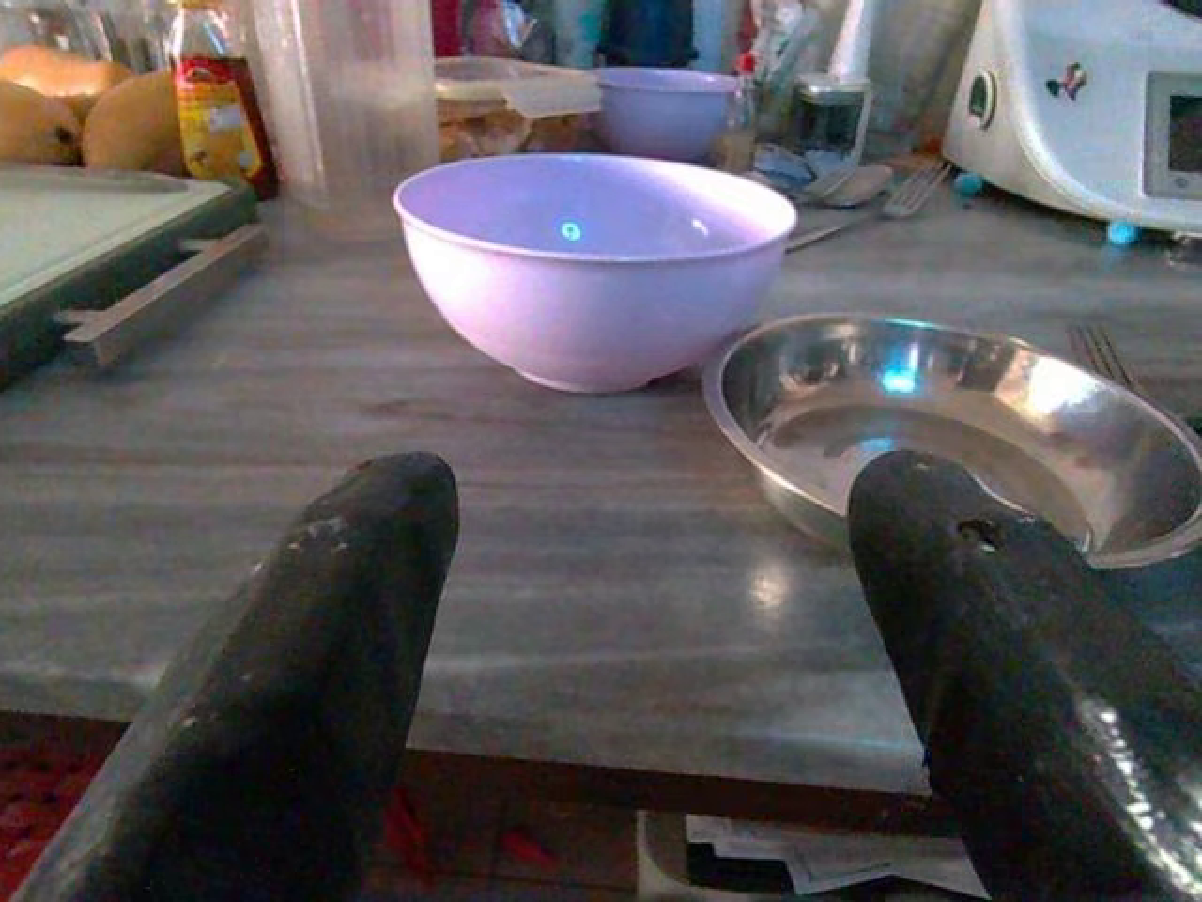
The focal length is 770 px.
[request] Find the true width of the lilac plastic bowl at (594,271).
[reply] 11.6cm
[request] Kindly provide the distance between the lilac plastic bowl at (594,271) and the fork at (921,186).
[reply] 44.5cm
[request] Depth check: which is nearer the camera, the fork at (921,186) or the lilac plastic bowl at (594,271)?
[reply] the lilac plastic bowl
